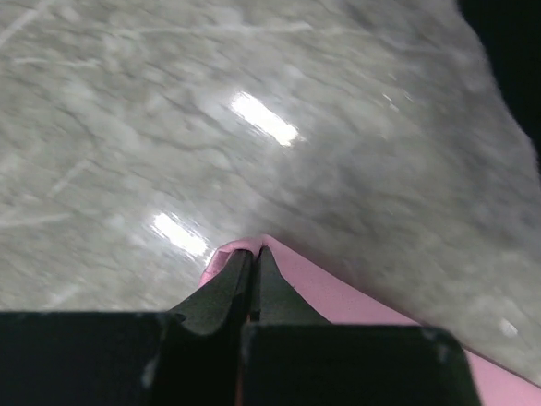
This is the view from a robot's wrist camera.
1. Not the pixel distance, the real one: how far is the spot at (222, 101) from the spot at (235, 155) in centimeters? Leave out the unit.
2.7
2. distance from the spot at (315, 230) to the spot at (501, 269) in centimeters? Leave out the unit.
9.2
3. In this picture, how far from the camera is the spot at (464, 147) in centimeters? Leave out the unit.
16.8
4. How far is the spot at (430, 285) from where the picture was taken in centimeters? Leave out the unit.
17.7
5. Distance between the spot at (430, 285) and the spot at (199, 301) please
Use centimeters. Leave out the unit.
13.3
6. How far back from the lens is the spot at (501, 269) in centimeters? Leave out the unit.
17.2
